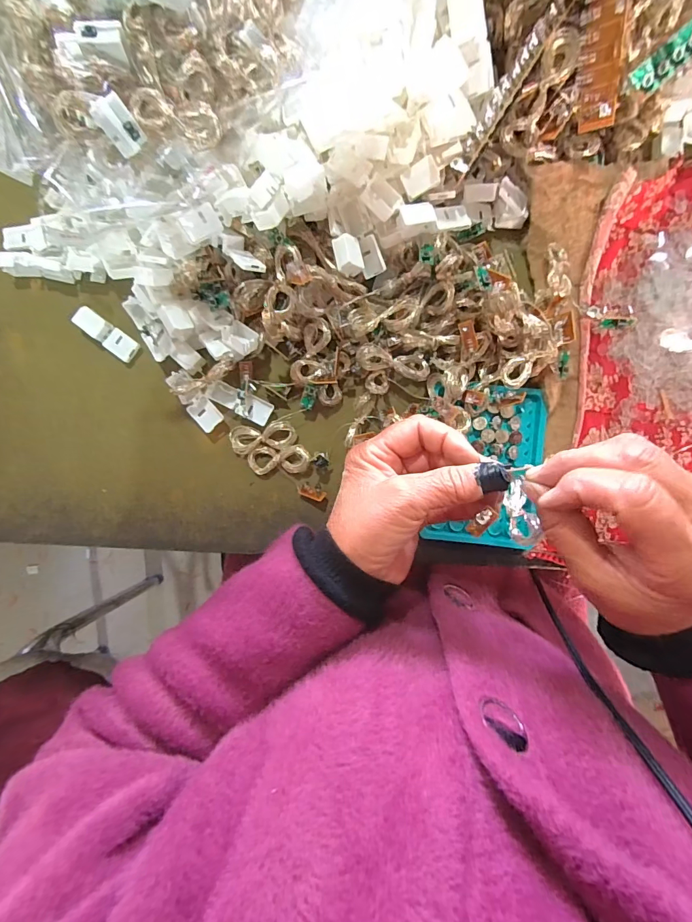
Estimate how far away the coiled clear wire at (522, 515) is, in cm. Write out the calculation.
Edge pixels: (512, 471), (530, 549)
Actual span: about 5.2 cm
Apparent span = sqrt((530 - 512)^2 + (549 - 471)^2) = 80 px
Focal length: about 410 px
Depth = focal length * actual span / apparent span = 410 * 5.2 / 80 = 26.6 cm
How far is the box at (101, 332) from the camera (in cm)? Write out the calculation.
Edge pixels: (74, 313), (135, 357)
Actual span: about 6.3 cm
Apparent span = sqrt((135 - 74)^2 + (357 - 313)^2) = 75 px
Depth = focal length * actual span / apparent span = 410 * 6.3 / 75 = 34.4 cm
